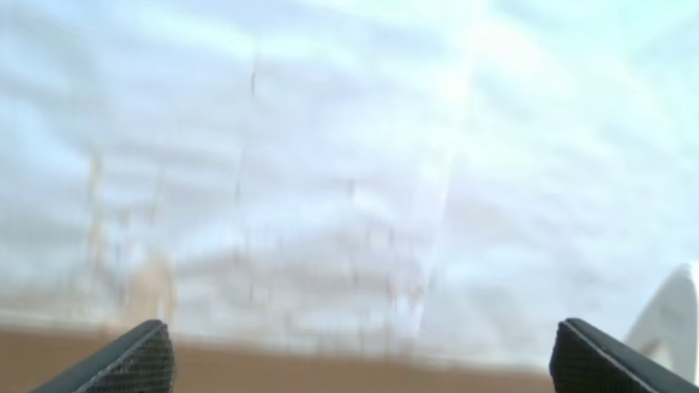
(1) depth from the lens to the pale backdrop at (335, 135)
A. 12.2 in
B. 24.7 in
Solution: B.
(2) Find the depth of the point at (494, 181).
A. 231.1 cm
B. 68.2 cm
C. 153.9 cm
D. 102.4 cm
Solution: B.
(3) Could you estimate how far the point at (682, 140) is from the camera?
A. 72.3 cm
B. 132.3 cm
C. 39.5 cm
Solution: A.
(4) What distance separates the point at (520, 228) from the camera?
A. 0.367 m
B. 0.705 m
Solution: B.
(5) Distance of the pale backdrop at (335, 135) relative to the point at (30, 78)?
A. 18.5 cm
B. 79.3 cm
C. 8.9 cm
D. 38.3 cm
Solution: D.
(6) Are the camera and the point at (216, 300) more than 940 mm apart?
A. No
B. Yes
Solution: A.
